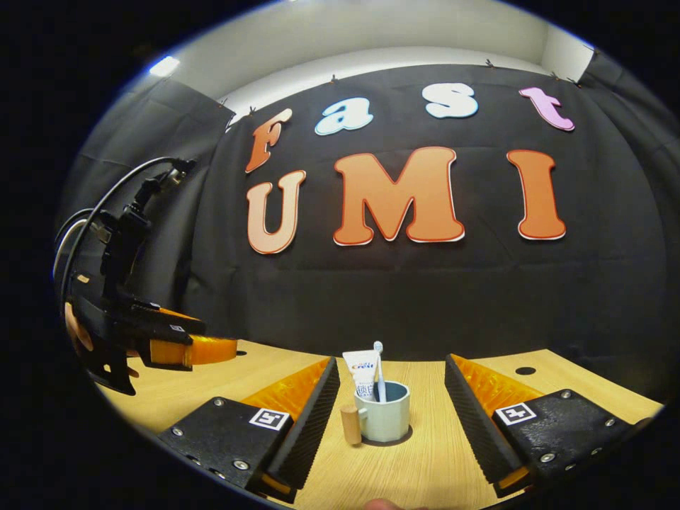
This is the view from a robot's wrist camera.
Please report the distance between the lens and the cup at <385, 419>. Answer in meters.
Approx. 0.212 meters.
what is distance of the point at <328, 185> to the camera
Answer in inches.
Approx. 27.6 inches.
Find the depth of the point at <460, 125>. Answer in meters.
Approx. 0.513 meters.
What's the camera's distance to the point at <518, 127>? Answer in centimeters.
Approx. 41.7 centimeters.
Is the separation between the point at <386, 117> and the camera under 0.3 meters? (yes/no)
No.
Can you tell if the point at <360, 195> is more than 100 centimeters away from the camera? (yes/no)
No.
